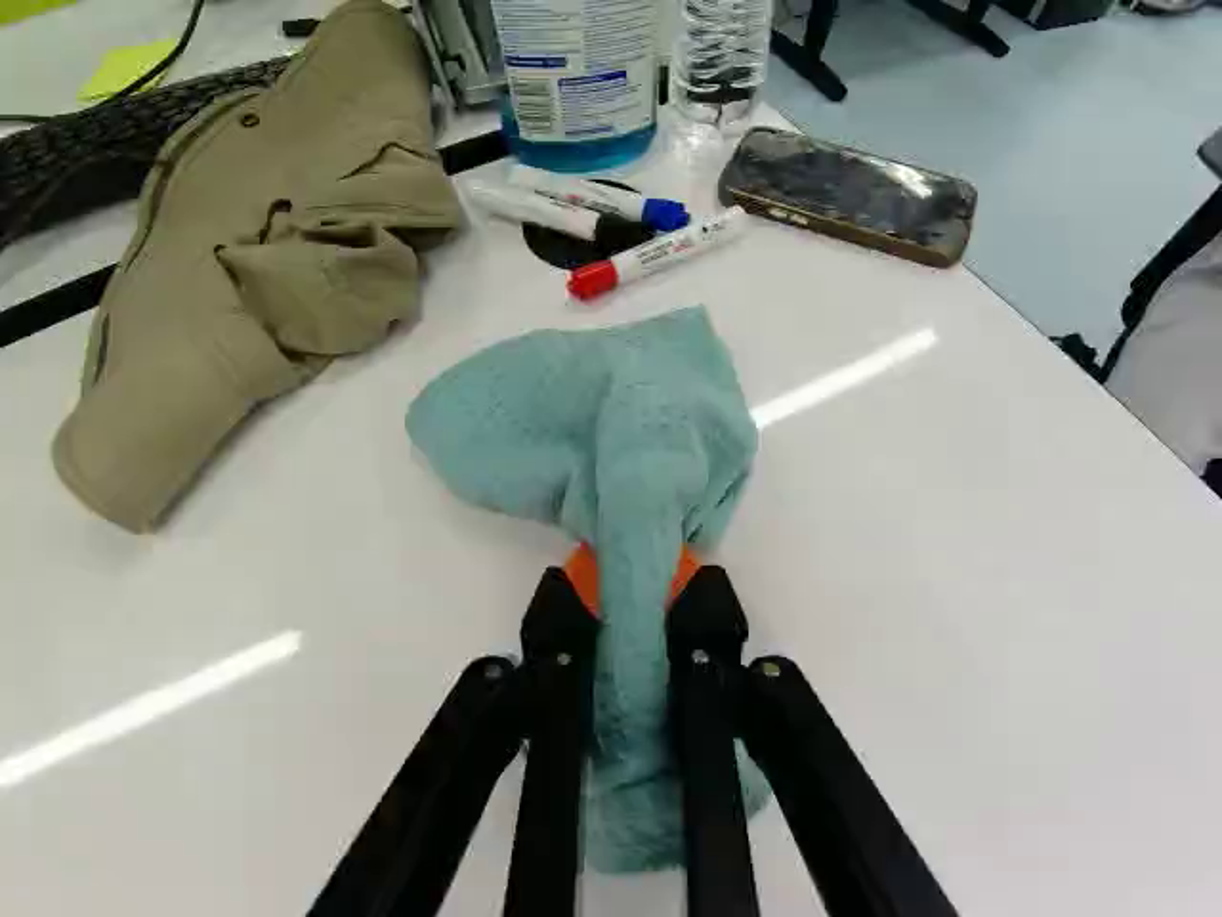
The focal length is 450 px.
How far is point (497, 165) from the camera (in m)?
0.332
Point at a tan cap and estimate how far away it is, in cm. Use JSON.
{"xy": [314, 230], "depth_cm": 23.2}
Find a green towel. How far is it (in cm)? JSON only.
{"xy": [659, 430], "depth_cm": 14.5}
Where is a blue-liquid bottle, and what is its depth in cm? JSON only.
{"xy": [577, 75], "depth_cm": 27.3}
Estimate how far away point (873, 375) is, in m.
0.251
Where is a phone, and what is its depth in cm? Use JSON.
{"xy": [848, 195], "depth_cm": 29.7}
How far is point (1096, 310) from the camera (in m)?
1.294
